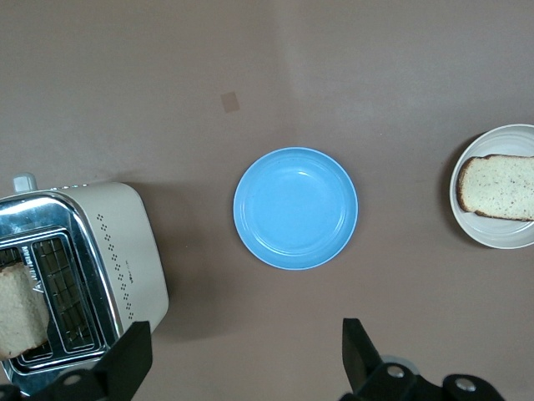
> Which gripper side, right or left, should face the toaster for a sideways push, as the camera sees it?
left
> To close the sideways distance to the toaster, should the arm shift left or right as seen by the wrist camera?
left
